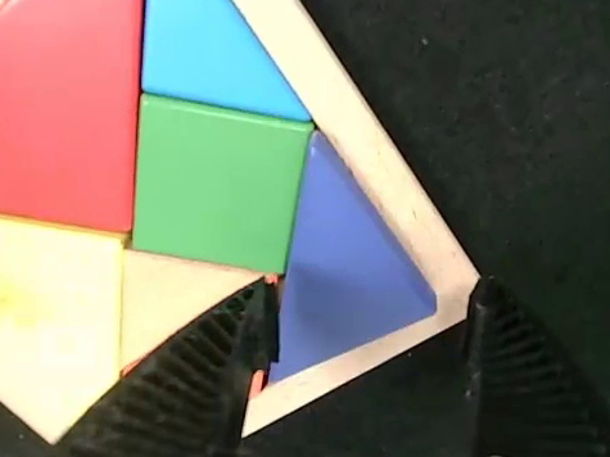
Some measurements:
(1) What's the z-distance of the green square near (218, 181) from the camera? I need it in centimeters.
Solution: 13.2 cm.
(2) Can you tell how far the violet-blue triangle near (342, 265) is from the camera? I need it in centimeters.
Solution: 13.8 cm.
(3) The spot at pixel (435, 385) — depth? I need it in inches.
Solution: 6.3 in.
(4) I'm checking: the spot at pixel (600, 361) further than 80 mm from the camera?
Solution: Yes.
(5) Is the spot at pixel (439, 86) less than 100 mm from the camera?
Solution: No.
